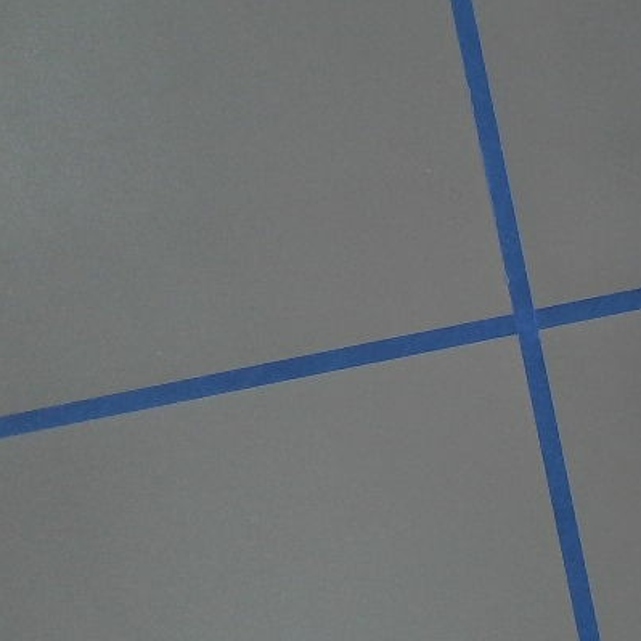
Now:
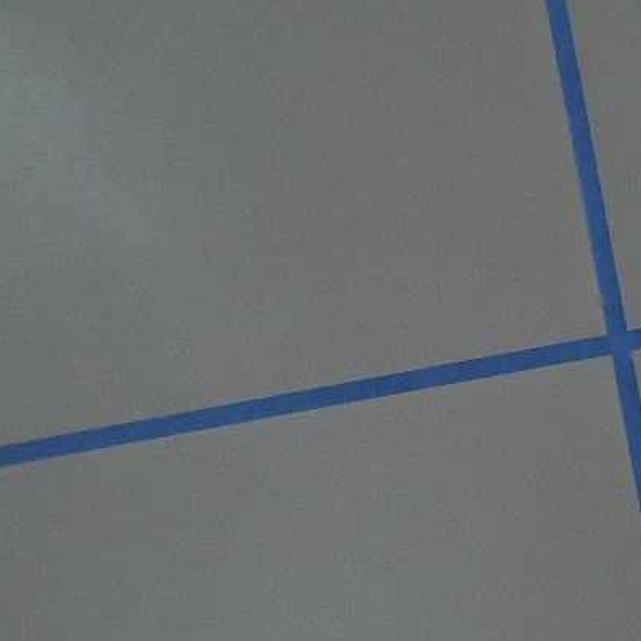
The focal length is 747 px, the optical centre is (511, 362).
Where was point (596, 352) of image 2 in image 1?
[503, 332]
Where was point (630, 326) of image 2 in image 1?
[537, 305]
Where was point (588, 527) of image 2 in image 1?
[497, 510]
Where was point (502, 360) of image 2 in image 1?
[405, 342]
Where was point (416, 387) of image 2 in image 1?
[319, 371]
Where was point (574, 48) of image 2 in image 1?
[474, 18]
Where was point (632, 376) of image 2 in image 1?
[539, 356]
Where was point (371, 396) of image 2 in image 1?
[273, 380]
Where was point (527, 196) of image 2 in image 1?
[429, 173]
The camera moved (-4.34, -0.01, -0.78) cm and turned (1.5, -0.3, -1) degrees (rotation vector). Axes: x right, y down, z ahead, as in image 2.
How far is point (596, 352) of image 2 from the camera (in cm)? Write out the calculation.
Match in image 1: (503, 332)
Lens distortion: small
Corrected for the turn = (503, 332) rotated by (-1.5, 0.3, 1) degrees = (507, 351)
Shift in x = 507 - 596 = -89 px
Pixels from centre = 507 - 511 = -4 px
Depth = (focal length * move right - pixels from centre * move ahead) / shift = (747 * (-4.34) - (-4) * (-0.78)) / (-89) = (-3241.98 - 3.12) / (-89) = -3245.1 / (-89) = 36.5 cm
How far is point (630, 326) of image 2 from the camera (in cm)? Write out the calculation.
Match in image 1: (537, 305)
Lens distortion: small
Corrected for the turn = (537, 305) rotated by (-1.5, 0.3, 1) degrees = (542, 325)
Shift in x = 542 - 630 = -88 px
Pixels from centre = 542 - 511 = 31 px
Depth = (focal length * move right - pixels from centre * move ahead) / shift = (747 * (-4.34) - 31 * (-0.78)) / (-88) = (-3241.98 - (-24.18)) / (-88) = -3217.8 / (-88) = 36.6 cm
